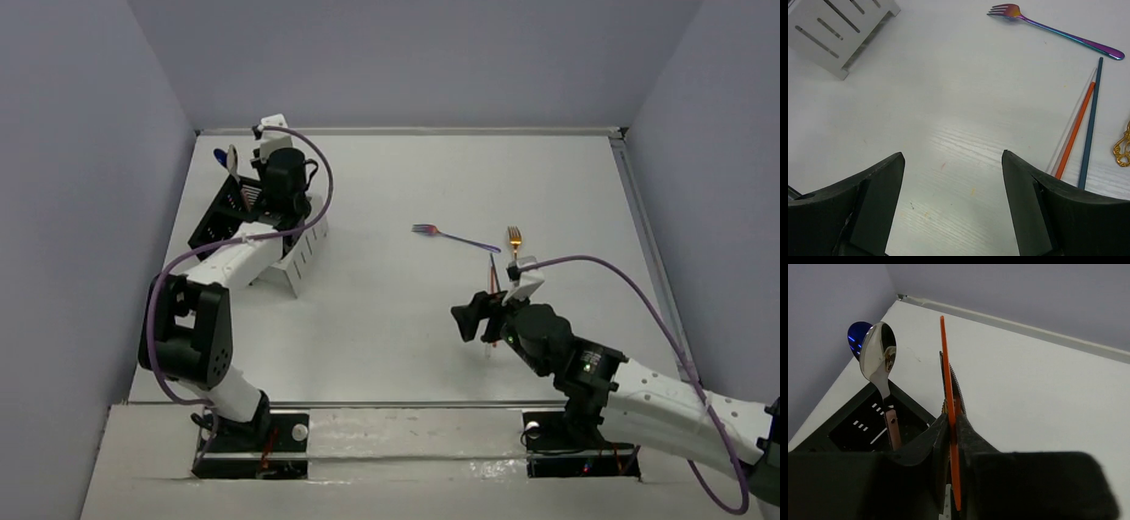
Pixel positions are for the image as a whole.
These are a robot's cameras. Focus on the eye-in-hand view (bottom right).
To be in line with the black caddy at <847, 430>, the fingertips should slide 12 centimetres left.
To bring the tool in line with the pink handle at <892, 430>, nudge it left.
The Euclidean distance from the gripper fingertips to the blue spoon at <856, 336> is 14 centimetres.
The Euclidean distance from the gripper fingertips to the silver spoon at <878, 357> is 11 centimetres.
